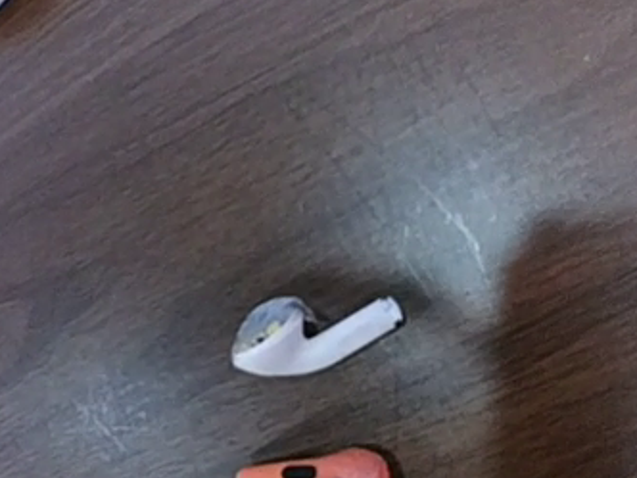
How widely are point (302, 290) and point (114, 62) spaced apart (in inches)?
2.89

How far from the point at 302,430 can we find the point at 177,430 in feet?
0.095

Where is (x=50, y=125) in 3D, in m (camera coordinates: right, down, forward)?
(-0.068, -0.029, 0.154)

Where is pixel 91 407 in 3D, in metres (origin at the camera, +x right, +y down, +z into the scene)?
(-0.053, 0.040, 0.144)

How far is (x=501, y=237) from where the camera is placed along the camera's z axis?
4.65 inches

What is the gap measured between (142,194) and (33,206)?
34 millimetres

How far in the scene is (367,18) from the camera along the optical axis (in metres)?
0.130

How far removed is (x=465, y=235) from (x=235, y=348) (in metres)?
0.049

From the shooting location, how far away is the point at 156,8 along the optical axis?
0.482 feet

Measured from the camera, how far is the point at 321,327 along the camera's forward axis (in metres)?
0.128

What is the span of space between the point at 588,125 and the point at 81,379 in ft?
0.406

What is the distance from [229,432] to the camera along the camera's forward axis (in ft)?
0.433

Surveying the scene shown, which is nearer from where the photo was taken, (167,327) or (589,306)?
(589,306)

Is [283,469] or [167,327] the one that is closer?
[283,469]

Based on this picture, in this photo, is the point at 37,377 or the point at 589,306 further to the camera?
the point at 37,377

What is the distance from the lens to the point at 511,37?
0.394 feet

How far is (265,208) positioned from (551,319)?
0.200 ft

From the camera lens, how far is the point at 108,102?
0.149 m

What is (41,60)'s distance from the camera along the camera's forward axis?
158 millimetres

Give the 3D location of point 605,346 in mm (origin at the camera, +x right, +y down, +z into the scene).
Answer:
(53, 19, 111)

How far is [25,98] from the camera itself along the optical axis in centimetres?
15.8
